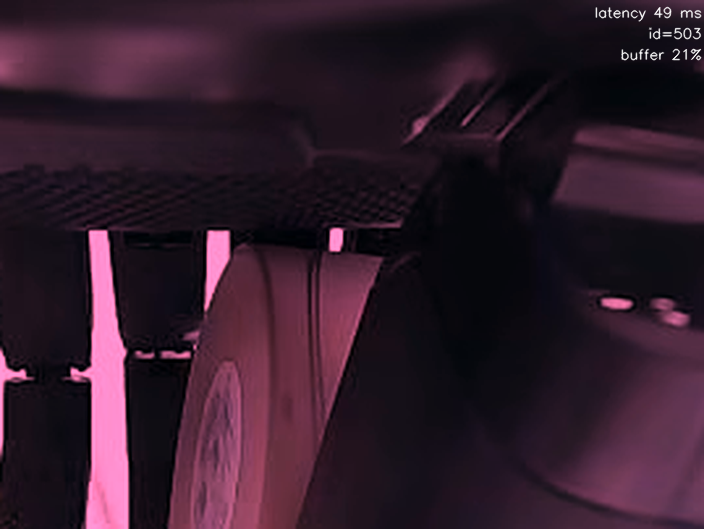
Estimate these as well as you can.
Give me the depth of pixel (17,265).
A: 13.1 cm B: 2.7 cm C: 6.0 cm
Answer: A
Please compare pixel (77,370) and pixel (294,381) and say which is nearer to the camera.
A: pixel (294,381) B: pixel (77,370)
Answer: A
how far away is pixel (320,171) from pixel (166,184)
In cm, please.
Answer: 1.6 cm
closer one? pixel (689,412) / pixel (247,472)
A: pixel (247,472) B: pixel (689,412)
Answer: B
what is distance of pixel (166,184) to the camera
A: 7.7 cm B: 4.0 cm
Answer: A
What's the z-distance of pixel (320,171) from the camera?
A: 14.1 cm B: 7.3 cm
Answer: B
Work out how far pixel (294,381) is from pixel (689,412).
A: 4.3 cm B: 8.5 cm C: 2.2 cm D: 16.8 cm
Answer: A
